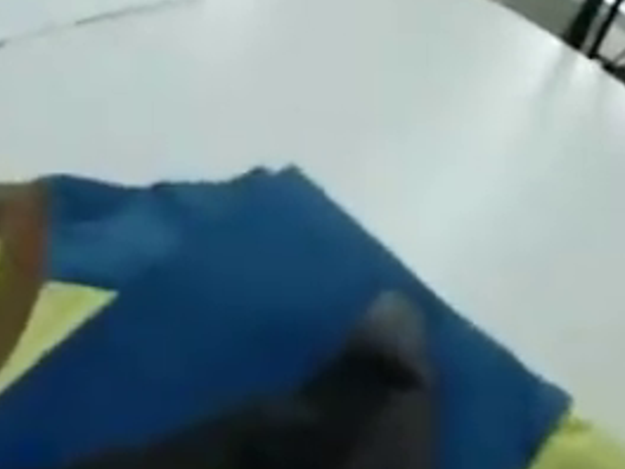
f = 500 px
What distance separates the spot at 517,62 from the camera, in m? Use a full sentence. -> The spot at 517,62 has a depth from the camera of 0.443 meters.
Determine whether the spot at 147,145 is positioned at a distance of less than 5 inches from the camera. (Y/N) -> N.
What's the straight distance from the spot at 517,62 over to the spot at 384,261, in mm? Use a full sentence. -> A straight line from the spot at 517,62 to the spot at 384,261 would be 356 millimeters long.
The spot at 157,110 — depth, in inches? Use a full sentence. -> The z-distance from the camera to the spot at 157,110 is 9.3 inches.
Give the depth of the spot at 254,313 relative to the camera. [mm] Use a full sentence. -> The spot at 254,313 is at a depth of 158 millimeters.
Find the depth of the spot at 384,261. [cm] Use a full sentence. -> Measured from the camera, the spot at 384,261 is 18.9 centimeters away.
